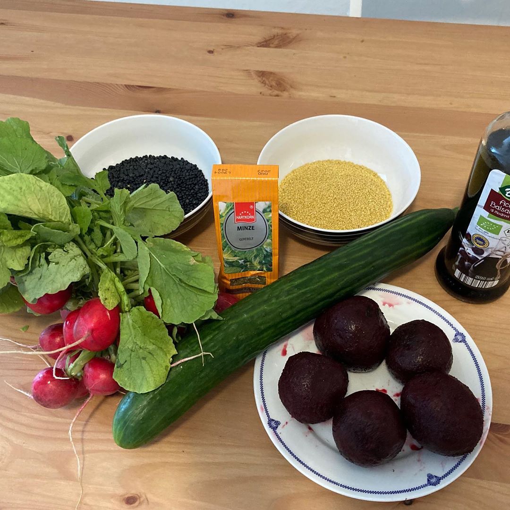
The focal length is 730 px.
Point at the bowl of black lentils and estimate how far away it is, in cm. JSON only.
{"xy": [153, 159], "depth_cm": 74.2}
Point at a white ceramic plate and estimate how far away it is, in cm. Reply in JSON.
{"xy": [318, 437], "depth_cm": 58.4}
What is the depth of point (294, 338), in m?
0.631
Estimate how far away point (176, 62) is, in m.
0.865
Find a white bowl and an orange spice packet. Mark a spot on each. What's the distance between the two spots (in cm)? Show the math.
White bowl: pixel (347, 148), depth ≈ 75.9 cm
Orange spice packet: pixel (246, 225), depth ≈ 61.4 cm
Difference across the image ≈ 13.5 cm
Depth difference = 75.9 - 61.4 = 14.5 cm
Total distance = √(difference across the image² + depth difference²) = √(13.5² + 14.5²) = 19.8 cm
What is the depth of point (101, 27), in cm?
90.1
